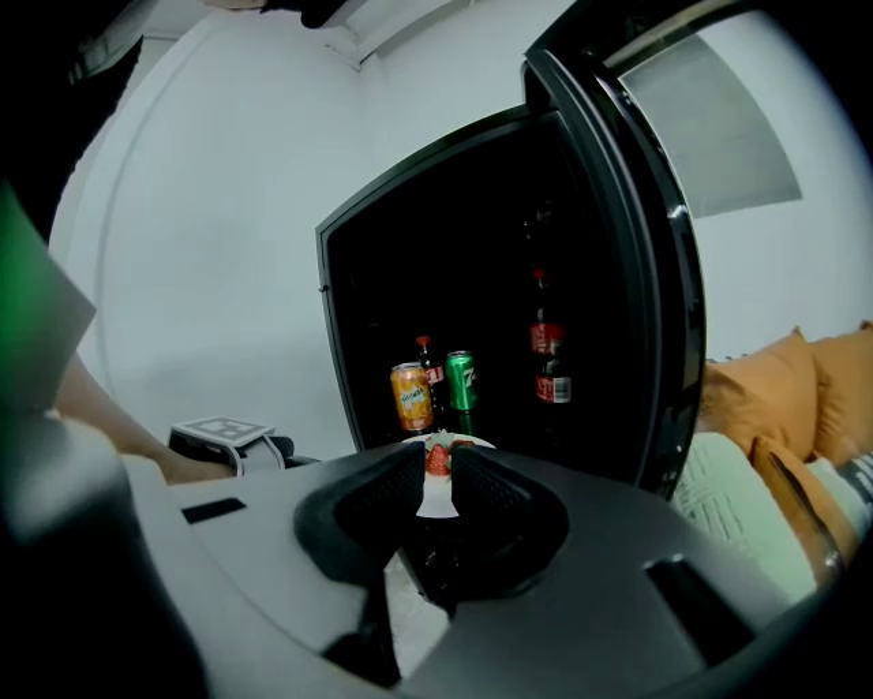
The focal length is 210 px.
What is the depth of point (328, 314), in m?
0.293
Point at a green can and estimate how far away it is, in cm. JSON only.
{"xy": [463, 381], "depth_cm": 39.0}
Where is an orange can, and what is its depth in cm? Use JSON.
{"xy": [411, 397], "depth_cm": 33.4}
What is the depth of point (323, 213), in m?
0.595
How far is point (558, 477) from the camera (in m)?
0.065
